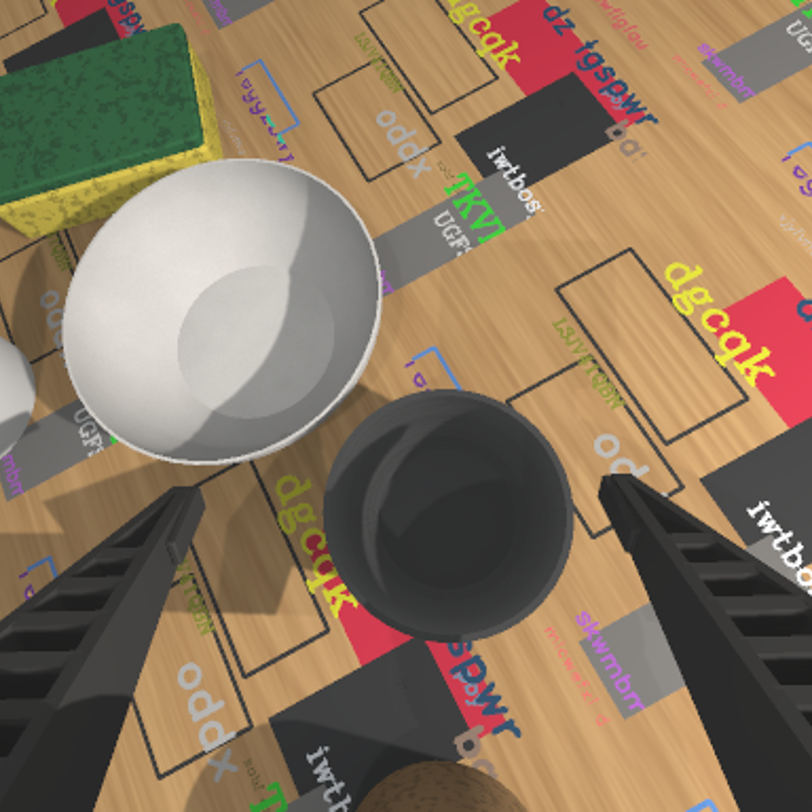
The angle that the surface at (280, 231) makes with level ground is 48°.
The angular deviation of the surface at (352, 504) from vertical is 9°.
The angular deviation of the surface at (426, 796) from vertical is 0°.
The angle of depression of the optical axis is 75°.
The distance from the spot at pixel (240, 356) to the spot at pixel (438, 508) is 0.094 m.
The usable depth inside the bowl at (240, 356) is 0.034 m.
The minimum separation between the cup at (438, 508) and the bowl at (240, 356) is 0.013 m.
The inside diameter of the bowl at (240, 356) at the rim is 0.105 m.
